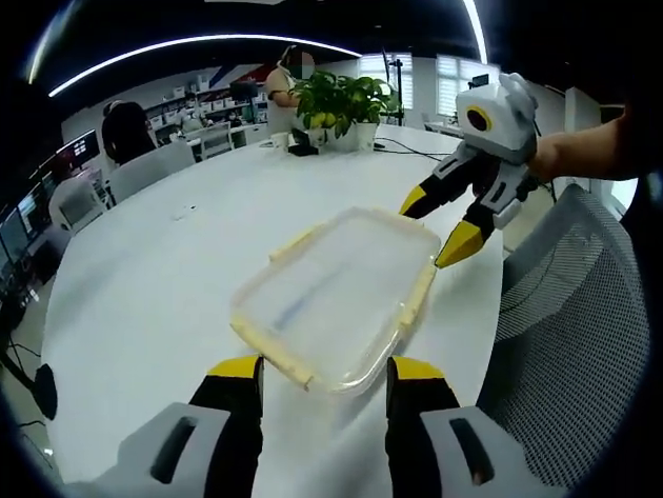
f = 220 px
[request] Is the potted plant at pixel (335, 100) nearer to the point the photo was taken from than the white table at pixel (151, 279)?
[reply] No.
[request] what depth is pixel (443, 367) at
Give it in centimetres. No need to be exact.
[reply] Approximately 16 cm.
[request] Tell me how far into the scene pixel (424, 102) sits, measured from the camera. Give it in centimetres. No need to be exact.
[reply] Approximately 406 cm.
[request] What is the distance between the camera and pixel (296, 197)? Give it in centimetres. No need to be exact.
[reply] Approximately 44 cm.
